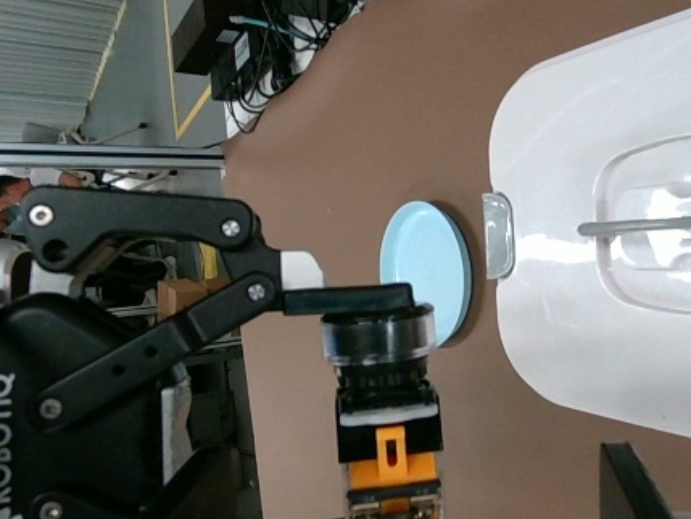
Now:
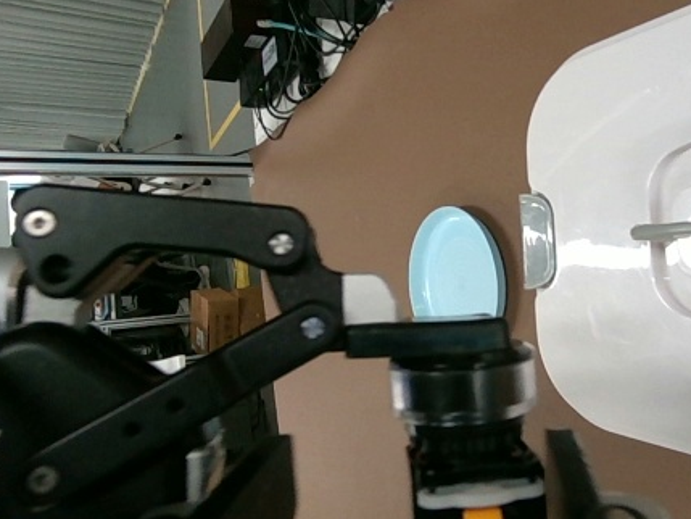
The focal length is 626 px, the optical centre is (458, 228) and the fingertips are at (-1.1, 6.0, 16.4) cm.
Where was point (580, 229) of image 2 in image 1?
[536, 225]
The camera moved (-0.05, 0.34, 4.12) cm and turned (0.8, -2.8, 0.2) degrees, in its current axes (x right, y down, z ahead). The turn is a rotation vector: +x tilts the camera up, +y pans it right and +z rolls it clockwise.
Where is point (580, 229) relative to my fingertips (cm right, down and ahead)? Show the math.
In image 1: (536, 225)
Lens distortion: small
Corrected for the turn = (536, 225) rotated by (-0.8, 2.8, -0.2) degrees = (567, 233)
Parallax in x = 567 - 580 = -13 px
Pixels from centre = 567 - 458 = 109 px
Depth = (focal length × move right - pixels from centre × move ahead) / parallax = (626 × (-0.05) - 109 × 4.12) / (-13) = (-31.3 - 449.08) / (-13) = -480.38 / (-13) = 37.0 cm
Right of the camera = (x - centre x) × depth / focal length = (580 - 458) × 37.0 / 626 = 7.2 cm
Down from the camera = (y - centre y) × depth / focal length = (229 - 228) × 37.0 / 626 = 0.1 cm
Offset = (right, down, depth) - fingertips = (7.2, 0.1, 37.0) - (-1.1, 6.0, 16.4) = (8.3, -5.9, 20.6) cm
Between the fingers? no
